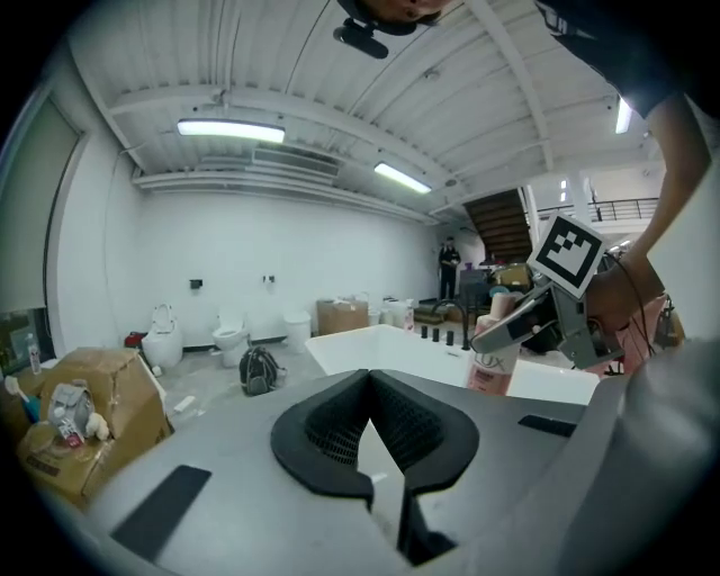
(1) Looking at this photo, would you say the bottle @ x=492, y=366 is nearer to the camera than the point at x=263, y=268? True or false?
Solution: true
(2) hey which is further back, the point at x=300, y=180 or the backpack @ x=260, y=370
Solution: the point at x=300, y=180
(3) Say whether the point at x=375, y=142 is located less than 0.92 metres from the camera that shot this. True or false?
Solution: false
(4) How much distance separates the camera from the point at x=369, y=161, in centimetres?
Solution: 226.8 centimetres
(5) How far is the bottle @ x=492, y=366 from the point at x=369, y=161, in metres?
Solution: 2.915 metres
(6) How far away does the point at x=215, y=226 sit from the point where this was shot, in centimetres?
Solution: 198.4 centimetres
